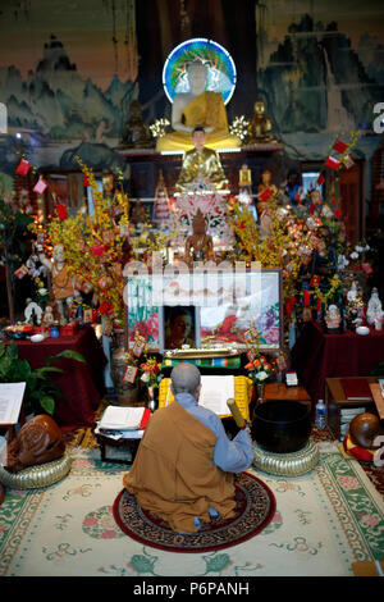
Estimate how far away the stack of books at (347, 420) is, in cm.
457.8
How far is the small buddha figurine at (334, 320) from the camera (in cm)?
509.8
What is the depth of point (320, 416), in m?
4.984
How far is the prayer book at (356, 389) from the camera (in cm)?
461.7
